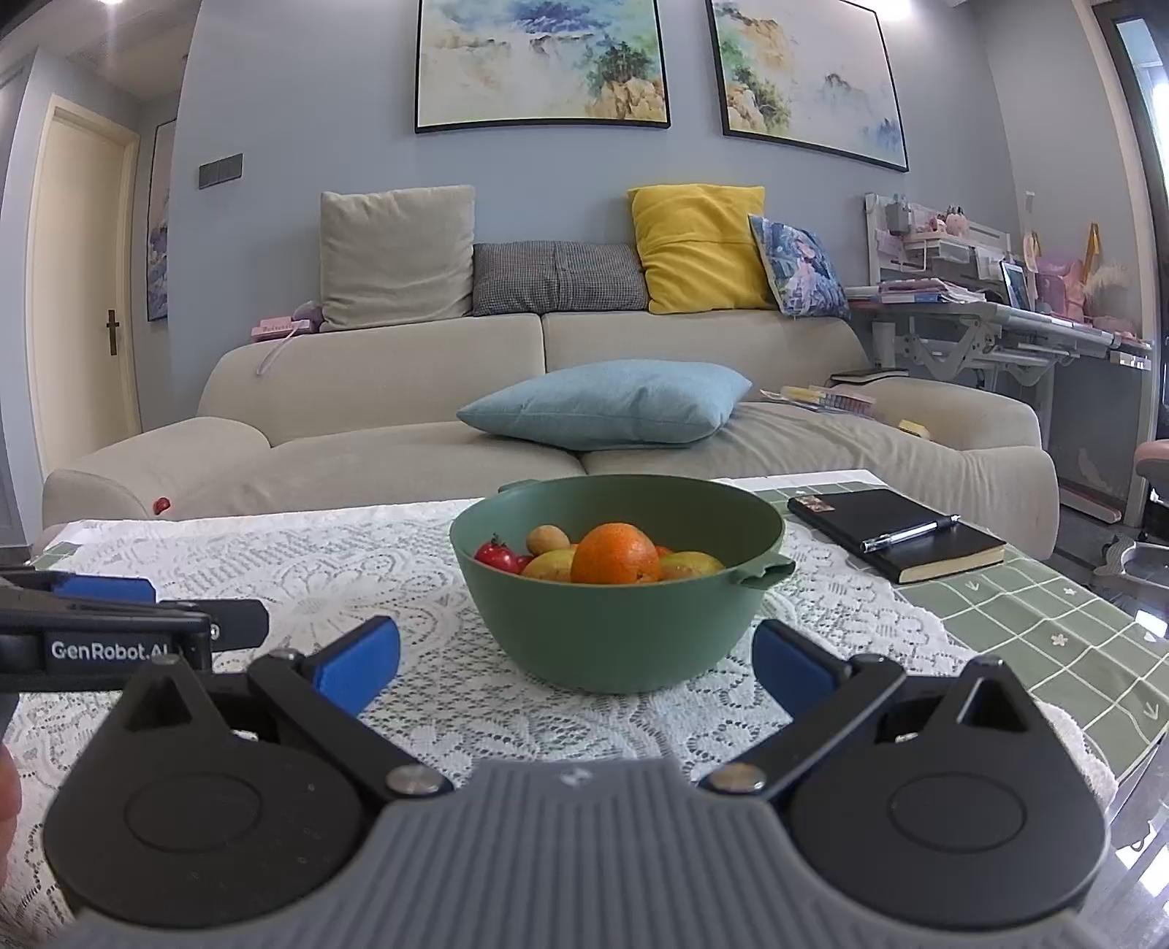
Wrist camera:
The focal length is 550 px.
(1) Where should a robot be, right or left of the black notebook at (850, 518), to push it away from the side edge of the picture it's nearest?
Solution: right
(2) Facing the lens head-on, would the black notebook be off to your left or right?
Solution: left
